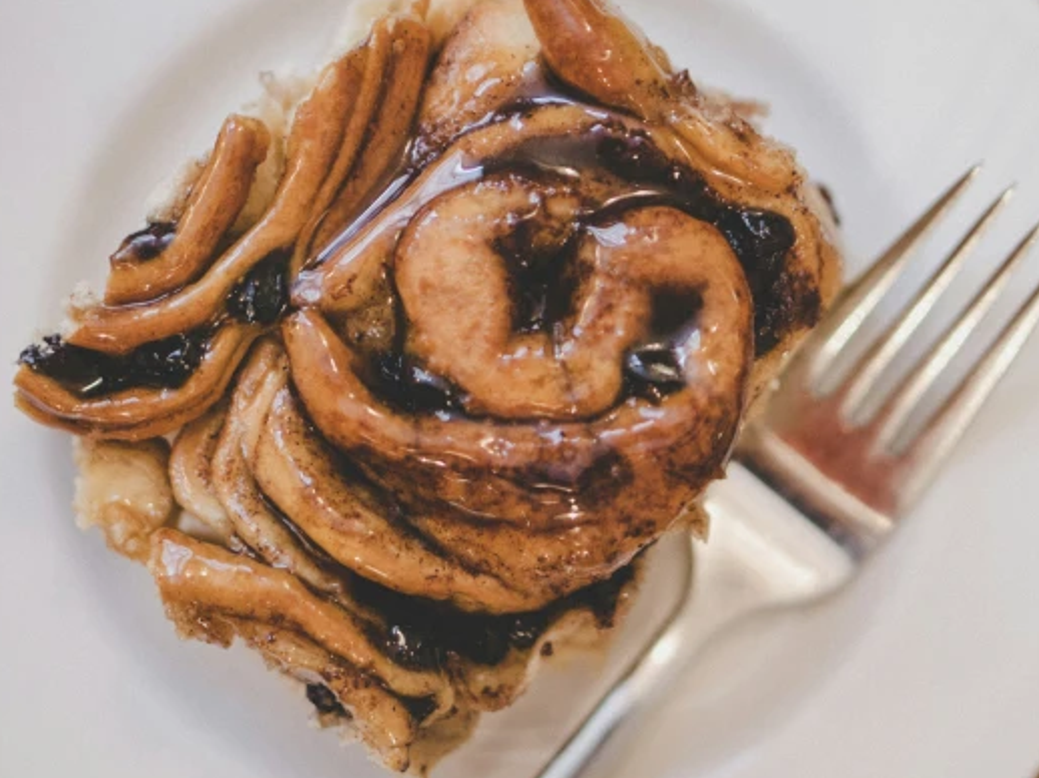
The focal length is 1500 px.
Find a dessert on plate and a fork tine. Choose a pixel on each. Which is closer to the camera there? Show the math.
Dessert on plate: at (436, 345), depth ≈ 18.6 cm
Fork tine: at (981, 381), depth ≈ 22.2 cm
Compare the depths: 18.6 < 22.2
Closer to the camera: dessert on plate
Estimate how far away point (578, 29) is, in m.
0.191
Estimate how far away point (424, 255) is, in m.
0.186
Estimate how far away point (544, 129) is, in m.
0.192
